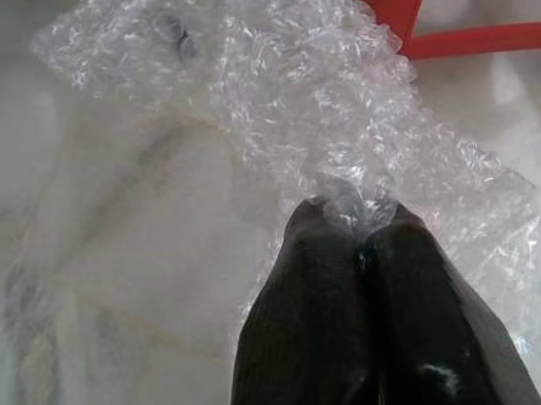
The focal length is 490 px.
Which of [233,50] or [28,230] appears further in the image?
[28,230]

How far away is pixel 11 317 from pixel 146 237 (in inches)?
9.35

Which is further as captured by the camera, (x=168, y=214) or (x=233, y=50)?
(x=168, y=214)

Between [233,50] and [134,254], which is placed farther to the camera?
[134,254]

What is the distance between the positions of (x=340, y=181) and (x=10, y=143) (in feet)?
2.76

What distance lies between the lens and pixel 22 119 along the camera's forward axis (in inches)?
32.09

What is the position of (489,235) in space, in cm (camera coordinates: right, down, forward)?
(5.6, 0.9, 12.2)

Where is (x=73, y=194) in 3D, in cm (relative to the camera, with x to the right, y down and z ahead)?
(-30.0, -1.1, 74.8)

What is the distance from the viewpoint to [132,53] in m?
0.14

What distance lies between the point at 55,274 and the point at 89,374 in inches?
6.07

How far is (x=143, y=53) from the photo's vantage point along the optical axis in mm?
136

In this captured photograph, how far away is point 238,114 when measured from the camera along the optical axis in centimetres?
11.8

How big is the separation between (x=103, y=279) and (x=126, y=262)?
4.2 centimetres

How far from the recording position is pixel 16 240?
29.59 inches

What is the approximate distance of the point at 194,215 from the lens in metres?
0.70

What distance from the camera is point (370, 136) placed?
10.2 cm

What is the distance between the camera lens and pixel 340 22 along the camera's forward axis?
0.392ft

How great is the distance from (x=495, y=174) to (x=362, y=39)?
48 mm

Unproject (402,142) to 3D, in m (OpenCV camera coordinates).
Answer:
(0.028, -0.013, 0.105)

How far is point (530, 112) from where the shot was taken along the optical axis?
677mm
